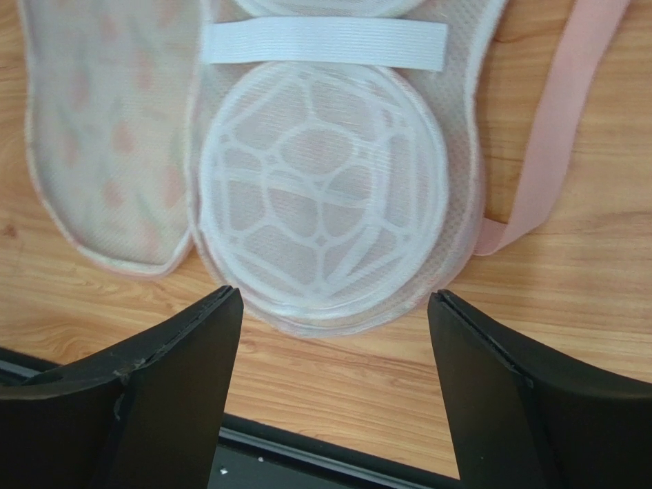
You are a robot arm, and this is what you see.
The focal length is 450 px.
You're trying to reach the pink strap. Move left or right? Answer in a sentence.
For the pink strap, it's right.
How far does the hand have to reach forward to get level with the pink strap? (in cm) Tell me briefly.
Roughly 11.3cm.
